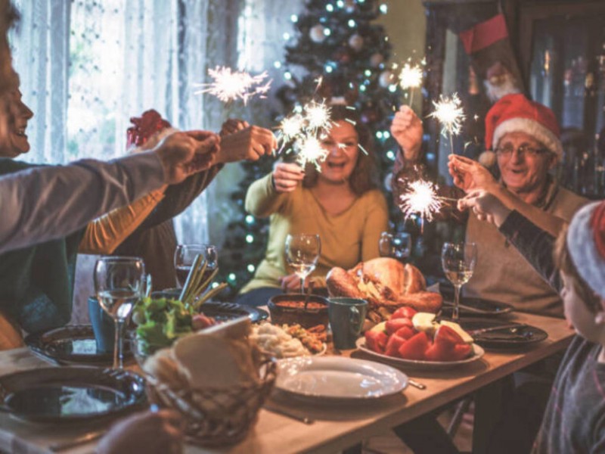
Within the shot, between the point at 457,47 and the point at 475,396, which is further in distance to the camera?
the point at 457,47

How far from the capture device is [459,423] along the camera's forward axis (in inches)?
109

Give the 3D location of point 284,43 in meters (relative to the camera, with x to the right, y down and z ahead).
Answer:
(-0.12, -1.27, 5.14)

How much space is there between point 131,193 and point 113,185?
0.15ft

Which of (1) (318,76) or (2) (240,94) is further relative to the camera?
(1) (318,76)

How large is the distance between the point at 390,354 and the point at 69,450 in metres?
0.79

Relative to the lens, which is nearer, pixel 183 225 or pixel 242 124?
pixel 242 124

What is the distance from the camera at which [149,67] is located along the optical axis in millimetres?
4297

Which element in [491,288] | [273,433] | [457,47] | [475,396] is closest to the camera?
[273,433]

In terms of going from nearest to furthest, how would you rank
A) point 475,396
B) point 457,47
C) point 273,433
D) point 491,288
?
point 273,433 < point 475,396 < point 491,288 < point 457,47

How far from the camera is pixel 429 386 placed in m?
1.54

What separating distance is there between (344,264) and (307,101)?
5.31 feet

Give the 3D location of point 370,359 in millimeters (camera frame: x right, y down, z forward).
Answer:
(158, 306, 1710)

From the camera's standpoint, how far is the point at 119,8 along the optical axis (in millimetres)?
4039

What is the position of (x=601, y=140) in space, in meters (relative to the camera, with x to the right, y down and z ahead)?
(1.70, -0.49, 4.21)

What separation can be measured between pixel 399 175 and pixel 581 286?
5.43ft

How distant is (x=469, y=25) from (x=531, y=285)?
7.34ft

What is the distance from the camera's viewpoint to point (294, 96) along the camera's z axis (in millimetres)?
4777

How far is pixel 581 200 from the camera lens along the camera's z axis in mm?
2973

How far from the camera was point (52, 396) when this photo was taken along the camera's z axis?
1.32 meters

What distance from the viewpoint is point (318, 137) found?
3.40 metres

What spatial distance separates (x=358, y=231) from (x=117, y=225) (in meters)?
1.36

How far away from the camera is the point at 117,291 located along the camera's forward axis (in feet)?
4.82
